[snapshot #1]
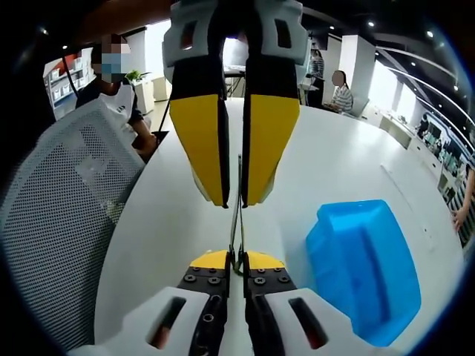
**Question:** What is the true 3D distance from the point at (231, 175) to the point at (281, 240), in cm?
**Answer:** 12.0

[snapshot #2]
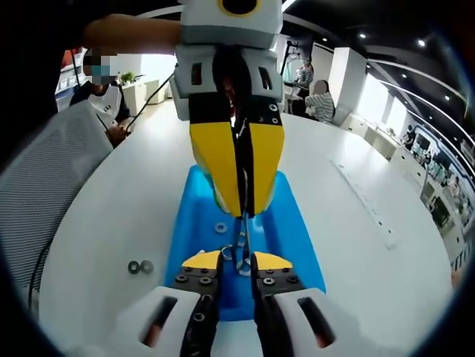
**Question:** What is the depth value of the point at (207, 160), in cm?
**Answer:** 7.1

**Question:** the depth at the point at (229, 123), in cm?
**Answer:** 7.4

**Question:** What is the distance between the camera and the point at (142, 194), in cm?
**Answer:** 20.6

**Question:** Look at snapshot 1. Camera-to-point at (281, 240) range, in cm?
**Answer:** 16.1

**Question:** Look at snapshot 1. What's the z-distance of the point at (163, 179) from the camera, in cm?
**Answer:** 22.0

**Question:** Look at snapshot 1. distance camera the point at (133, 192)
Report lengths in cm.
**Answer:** 19.5

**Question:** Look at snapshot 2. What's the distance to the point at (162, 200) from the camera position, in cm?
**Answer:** 20.6

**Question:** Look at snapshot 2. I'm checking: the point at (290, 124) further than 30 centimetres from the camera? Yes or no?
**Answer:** Yes

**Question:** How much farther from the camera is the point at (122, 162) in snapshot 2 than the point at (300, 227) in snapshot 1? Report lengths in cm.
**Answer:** 8.1

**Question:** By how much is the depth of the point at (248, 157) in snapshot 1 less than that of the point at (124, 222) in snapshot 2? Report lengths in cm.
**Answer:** 10.2

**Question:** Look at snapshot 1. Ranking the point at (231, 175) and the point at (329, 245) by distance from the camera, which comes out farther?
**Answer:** point at (231, 175)

